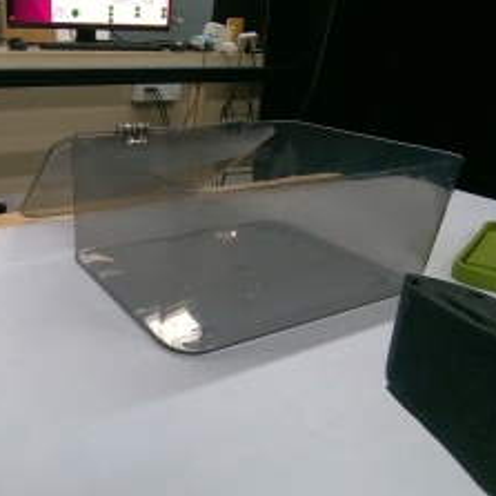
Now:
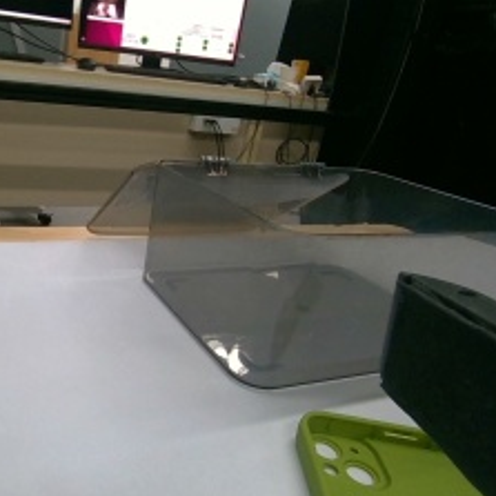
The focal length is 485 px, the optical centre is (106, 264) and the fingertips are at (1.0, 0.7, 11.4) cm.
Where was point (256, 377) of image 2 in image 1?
[190, 343]
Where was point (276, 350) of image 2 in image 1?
[204, 314]
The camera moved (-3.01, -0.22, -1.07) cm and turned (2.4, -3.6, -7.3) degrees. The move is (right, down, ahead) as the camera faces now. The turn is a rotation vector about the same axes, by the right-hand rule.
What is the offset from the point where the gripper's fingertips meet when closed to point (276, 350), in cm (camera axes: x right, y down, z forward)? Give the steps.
In image 1: (204, 314)
Lens distortion: small
With the camera's turn undone = (204, 314) rotated by (-2.4, 3.6, 7.3) degrees = (228, 350)
Shift in x = 228 − 276 = -48 px
Pixels from centre = 228 − 106 = 122 px
Depth = (focal length × move right − pixels from centre × move ahead) / shift = (485 × (-3.01) − 122 × (-1.07)) / (-48) = (-1459.85 − (-130.54)) / (-48) = -1329.31 / (-48) = 27.7 cm
Right of the camera = (x − centre x) × depth / focal length = (276 − 106) × 27.7 / 485 = 9.7 cm
Down from the camera = (y − centre y) × depth / focal length = (350 − 264) × 27.7 / 485 = 4.9 cm
From the fingertips = (right, down, depth) − fingertips = (9.7, 4.9, 27.7) − (1.0, 0.7, 11.4) = (8.7, 4.2, 16.3) cm
Would closing now pinch that exact spot? no
